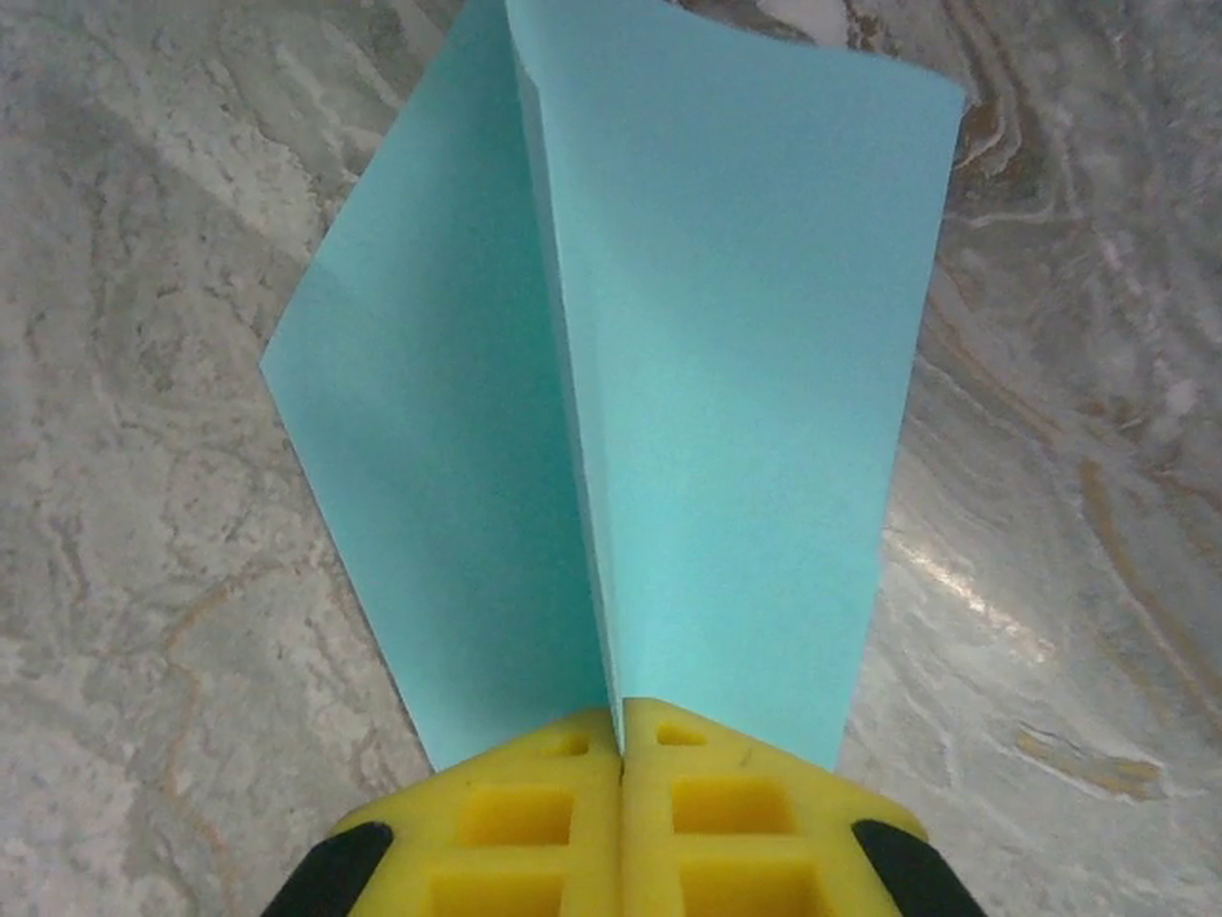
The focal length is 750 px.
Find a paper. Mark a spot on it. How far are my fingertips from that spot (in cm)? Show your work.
Where the fingertips would meet: pixel (622, 741), depth ≈ 9.3 cm
Paper: pixel (596, 339), depth ≈ 12.0 cm
Forward = object depth − fingertip depth = 12.0 − 9.3 = 2.7 cm
Right of the fingertips ≈ -0.4 cm
Down from the fingertips ≈ -5.5 cm
Straight-line distance = √(forward² + right² + down²) = √(2.7² + (-0.4)² + (-5.5)²) = 6.1 cm
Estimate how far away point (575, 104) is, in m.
0.14
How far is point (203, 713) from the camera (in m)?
0.09
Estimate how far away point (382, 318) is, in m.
0.12
